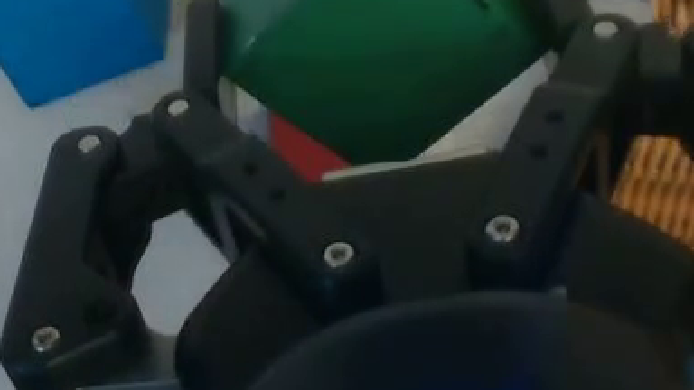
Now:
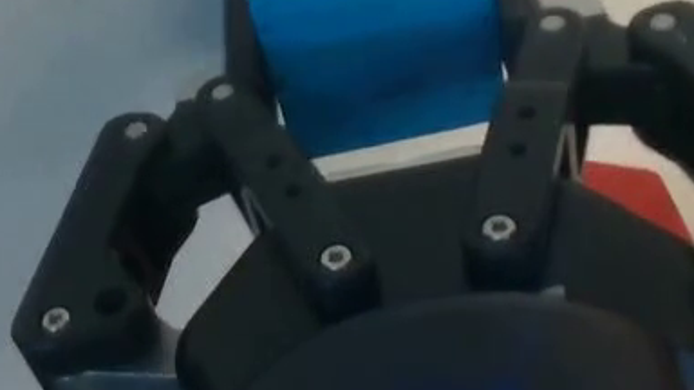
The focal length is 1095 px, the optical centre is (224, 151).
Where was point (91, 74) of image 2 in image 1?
out of view
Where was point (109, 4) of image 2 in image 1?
out of view
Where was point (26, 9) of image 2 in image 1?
out of view
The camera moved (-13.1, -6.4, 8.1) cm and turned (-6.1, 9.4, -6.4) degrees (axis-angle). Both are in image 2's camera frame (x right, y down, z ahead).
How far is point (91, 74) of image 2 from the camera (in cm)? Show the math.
Same point in image 1: out of view, so can't triangulate
Estimated depth ≈ 30.0 cm
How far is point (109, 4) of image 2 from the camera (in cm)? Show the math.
Same point in image 1: out of view, so can't triangulate
Estimated depth ≈ 28.5 cm
